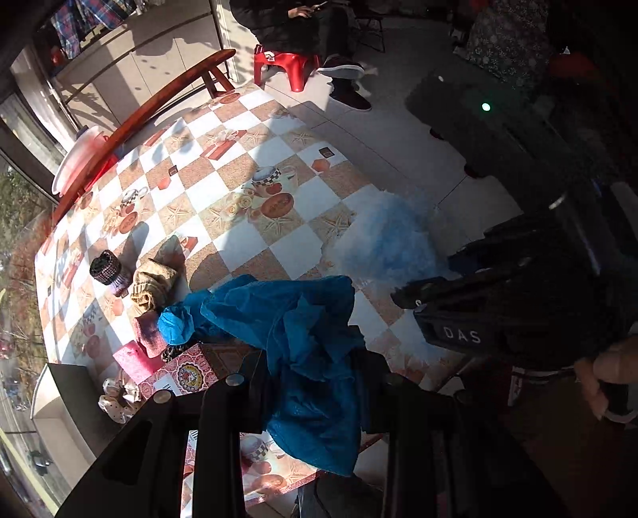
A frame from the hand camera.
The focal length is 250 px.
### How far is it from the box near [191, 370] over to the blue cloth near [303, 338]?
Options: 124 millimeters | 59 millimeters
124 millimeters

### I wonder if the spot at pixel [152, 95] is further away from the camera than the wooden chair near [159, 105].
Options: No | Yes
Yes

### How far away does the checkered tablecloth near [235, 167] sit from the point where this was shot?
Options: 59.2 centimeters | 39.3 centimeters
39.3 centimeters

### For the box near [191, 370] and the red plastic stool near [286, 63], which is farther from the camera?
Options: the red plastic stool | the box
the red plastic stool

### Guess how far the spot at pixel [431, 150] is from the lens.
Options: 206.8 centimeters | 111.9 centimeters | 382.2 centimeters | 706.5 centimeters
111.9 centimeters

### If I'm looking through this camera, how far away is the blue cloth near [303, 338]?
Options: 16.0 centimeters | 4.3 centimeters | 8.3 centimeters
8.3 centimeters

